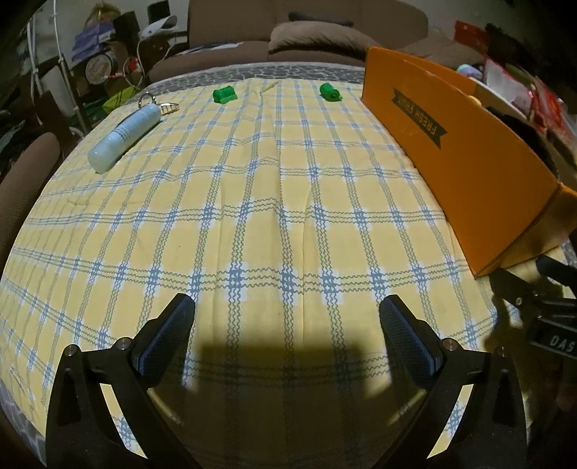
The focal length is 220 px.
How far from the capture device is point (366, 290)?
0.370 feet

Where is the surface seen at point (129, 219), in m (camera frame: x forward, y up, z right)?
(0.141, 0.010, -0.122)

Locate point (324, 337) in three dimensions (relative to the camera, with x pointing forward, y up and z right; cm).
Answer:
(9.8, -5.0, 1.8)

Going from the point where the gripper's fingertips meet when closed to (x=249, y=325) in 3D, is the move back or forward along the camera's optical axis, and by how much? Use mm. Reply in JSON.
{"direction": "back", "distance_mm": 31}

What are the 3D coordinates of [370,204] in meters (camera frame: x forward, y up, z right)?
(0.151, 0.020, 0.060)

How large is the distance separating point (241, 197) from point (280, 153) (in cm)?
6.6

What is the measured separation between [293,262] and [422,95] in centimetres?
18.0

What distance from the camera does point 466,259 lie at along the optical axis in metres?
0.123

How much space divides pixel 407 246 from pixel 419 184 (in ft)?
0.244

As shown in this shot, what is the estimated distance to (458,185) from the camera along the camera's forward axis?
0.415ft

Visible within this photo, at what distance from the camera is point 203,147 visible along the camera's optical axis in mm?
192

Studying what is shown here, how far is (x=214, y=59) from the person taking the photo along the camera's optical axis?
2.406 feet

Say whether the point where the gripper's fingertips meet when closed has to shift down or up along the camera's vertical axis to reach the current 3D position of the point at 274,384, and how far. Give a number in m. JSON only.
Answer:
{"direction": "down", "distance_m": 0.033}

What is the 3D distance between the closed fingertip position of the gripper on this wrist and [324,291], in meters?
0.027

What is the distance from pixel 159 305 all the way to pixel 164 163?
137 mm

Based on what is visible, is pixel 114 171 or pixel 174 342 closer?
pixel 174 342

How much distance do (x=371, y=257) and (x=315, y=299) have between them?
0.144 feet

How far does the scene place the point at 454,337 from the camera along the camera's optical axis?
91 millimetres

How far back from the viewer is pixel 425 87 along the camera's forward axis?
0.433 feet

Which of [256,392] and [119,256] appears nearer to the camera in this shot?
[256,392]

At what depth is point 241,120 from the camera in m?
0.225

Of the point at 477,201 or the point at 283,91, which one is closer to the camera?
the point at 477,201

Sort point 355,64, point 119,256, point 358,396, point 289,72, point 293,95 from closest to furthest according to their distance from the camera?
point 358,396
point 119,256
point 293,95
point 289,72
point 355,64

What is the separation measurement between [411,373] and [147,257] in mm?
156

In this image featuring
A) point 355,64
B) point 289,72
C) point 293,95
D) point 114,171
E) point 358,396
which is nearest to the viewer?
point 358,396

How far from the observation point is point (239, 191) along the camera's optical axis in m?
0.151

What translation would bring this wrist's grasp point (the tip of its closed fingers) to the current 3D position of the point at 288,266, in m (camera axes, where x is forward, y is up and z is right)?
(-0.012, 0.017, 0.001)
